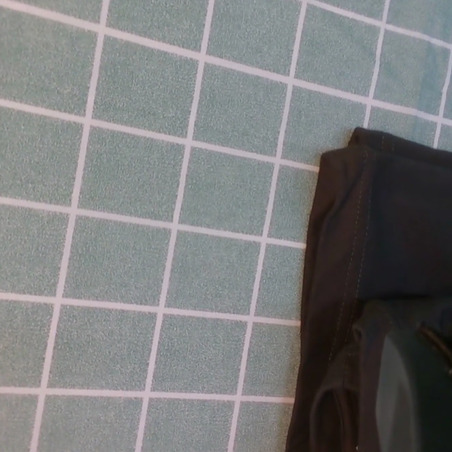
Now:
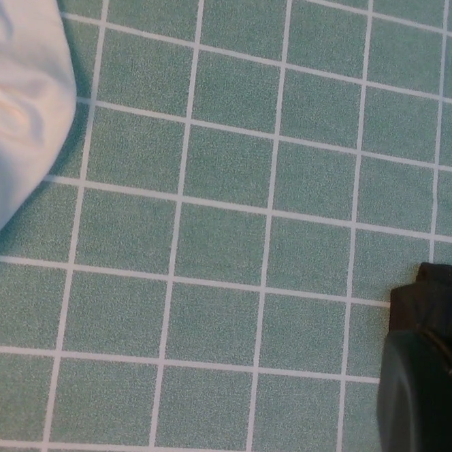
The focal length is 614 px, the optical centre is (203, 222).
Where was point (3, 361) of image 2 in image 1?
out of view
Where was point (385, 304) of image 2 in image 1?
[314, 168]
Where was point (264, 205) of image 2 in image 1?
[197, 48]
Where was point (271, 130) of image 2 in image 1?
out of view
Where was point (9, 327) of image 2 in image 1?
out of view
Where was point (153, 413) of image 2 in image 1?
[62, 263]
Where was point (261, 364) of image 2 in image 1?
[181, 222]
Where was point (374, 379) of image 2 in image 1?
[295, 242]
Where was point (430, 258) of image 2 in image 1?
[365, 123]
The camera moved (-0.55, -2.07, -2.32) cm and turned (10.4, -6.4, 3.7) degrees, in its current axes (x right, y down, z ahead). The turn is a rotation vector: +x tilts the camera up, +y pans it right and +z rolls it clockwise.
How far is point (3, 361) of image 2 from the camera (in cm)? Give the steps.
In image 1: out of view, so can't triangulate
Depth by eye ≈ 28.6 cm
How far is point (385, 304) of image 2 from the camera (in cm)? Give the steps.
In image 1: (314, 168)
Lens distortion: small
Without the rotation = (314, 168) rotated by (-10.4, 6.4, -3.7) degrees = (386, 270)
Parallax in y = 270 − 304 = -34 px
Pixels from centre = 270 − 222 = 48 px
Depth = (focal length × move down − pixels from centre × move ahead) / parallax = (614 × (-2.07) − 48 × (-2.32)) / (-34) = (-1270.98 − (-111.36)) / (-34) = -1159.62 / (-34) = 34.1 cm
